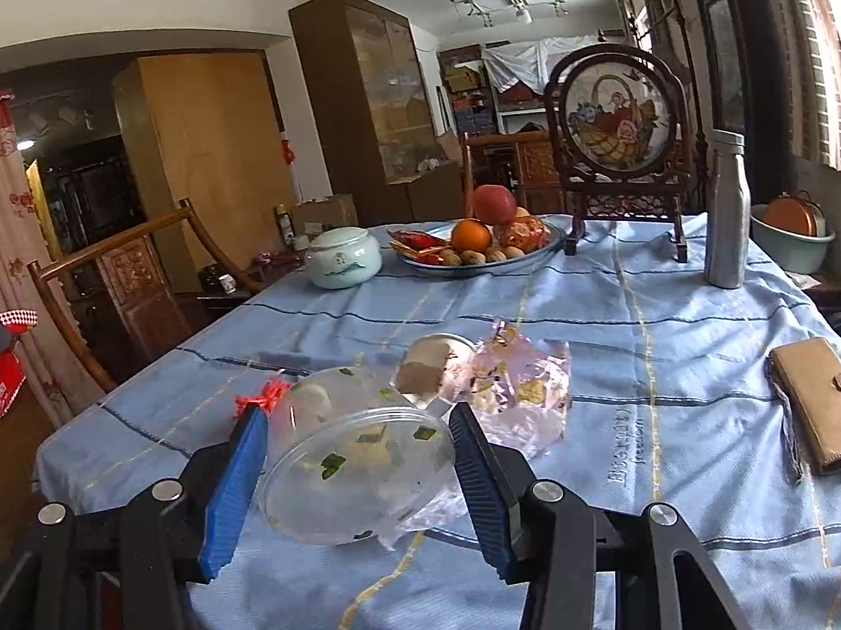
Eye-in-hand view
- Looking at this photo, which side of the pale green lidded ceramic jar at [343, 258] holds the round embroidered basket panel at [615, 121], left or right?
= right
- Stretching a string straight from the camera to each, which of the round embroidered basket panel at [615, 121] or the peeled lid at [435, 365] needs less string?
= the peeled lid
- Which edge of the image, left or right, should be trimmed inward to remove the pale green lidded ceramic jar at [343, 258] while keeping the round embroidered basket panel at [615, 121]?
= left
- If this image loads line by line from the bottom up, which of the peeled lid at [435, 365] or the round embroidered basket panel at [615, 121] appears on screen first?
= the peeled lid
